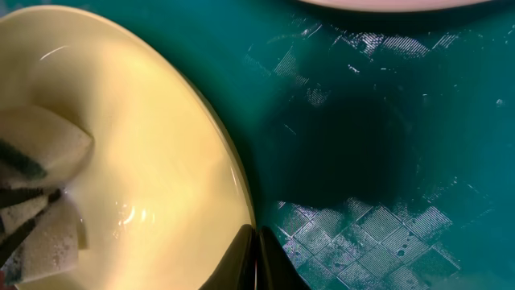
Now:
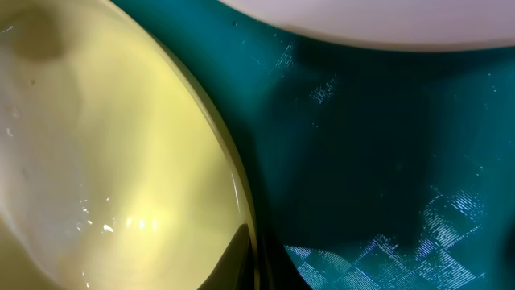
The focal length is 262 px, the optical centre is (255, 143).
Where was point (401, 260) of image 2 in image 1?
[389, 208]
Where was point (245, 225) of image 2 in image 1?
on the gripper
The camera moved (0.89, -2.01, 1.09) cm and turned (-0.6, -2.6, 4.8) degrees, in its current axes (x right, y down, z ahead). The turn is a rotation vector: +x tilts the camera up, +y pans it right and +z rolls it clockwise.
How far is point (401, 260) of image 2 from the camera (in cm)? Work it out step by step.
Same point in image 1: (389, 208)
Lens distortion: small
Without the rotation = (389, 208) rotated by (0.6, 2.6, -4.8) degrees = (409, 195)
Shift in y = 195 - 260 = -65 px
Pixels from centre = 195 - 143 = 52 px
Depth = (focal length * move down - pixels from centre * move ahead) / shift = (262 * (-2.01) - 52 * 1.09) / (-65) = (-526.62 - 56.68) / (-65) = -583.3 / (-65) = 9.0 cm
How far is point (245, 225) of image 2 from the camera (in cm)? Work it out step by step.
Same point in image 1: it moves with the camera, so can't triangulate
Estimated depth: about 9.1 cm
